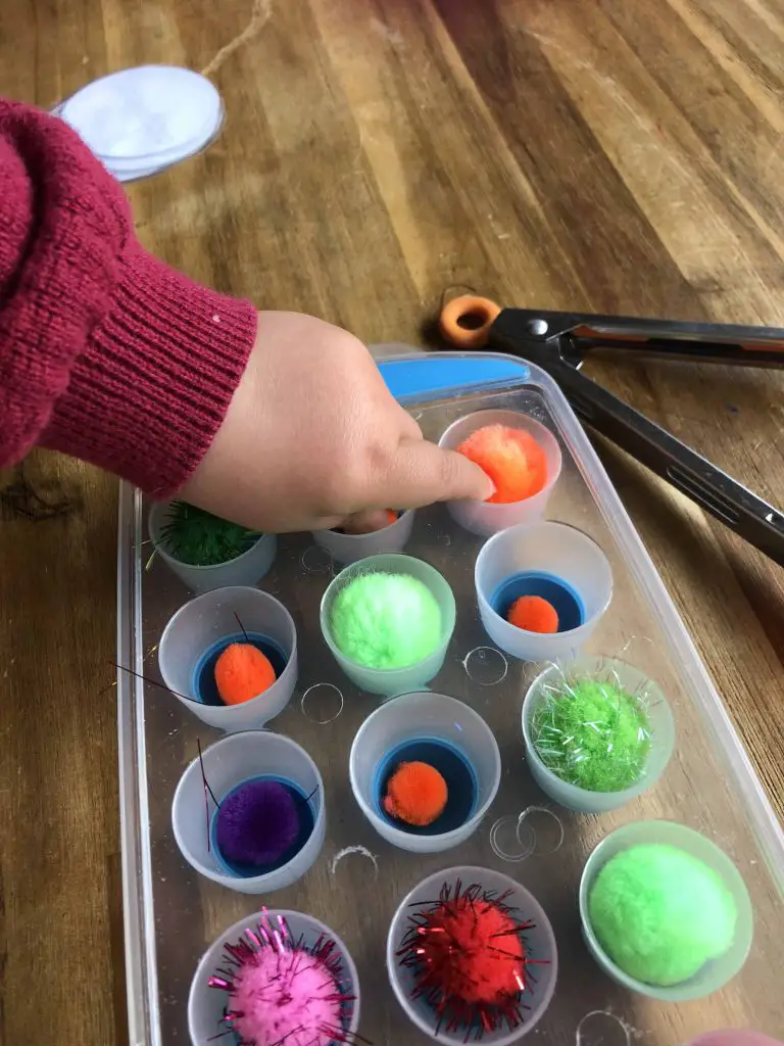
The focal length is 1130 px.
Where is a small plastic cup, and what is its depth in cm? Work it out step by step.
Pixel: (701, 853)
Opposite edges: (626, 825), (716, 991)
Span in the image = sqrt((716 - 626)**2 + (991 - 825)**2) = 189 px
True span ~ 4.7 cm
Distance = focal length * true span / span in the image = 1130 * 4.7 / 189 = 28.1 cm
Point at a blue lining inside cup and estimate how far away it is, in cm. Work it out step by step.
Pixel: (545, 591)
Opposite edges: (498, 585), (584, 608)
Span in the image = sqrt((584 - 498)**2 + (608 - 585)**2) = 89 px
True span ~ 2.7 cm
Distance = focal length * true span / span in the image = 1130 * 2.7 / 89 = 34.3 cm
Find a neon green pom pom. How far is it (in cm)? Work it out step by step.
Pixel: (660, 913)
Opposite edges: (596, 880), (729, 948)
Span in the image = sqrt((729 - 596)**2 + (948 - 880)**2) = 149 px
True span ~ 3.6 cm
Distance = focal length * true span / span in the image = 1130 * 3.6 / 149 = 27.3 cm
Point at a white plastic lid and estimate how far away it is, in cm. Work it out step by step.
Pixel: (145, 119)
Opposite edges: (61, 119), (223, 110)
Span in the image = sqrt((223 - 61)**2 + (119 - 110)**2) = 162 px
True span ~ 6.6 cm
Distance = focal length * true span / span in the image = 1130 * 6.6 / 162 = 46.0 cm
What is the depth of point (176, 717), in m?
0.328
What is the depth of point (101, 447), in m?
0.290
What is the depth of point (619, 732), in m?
0.304
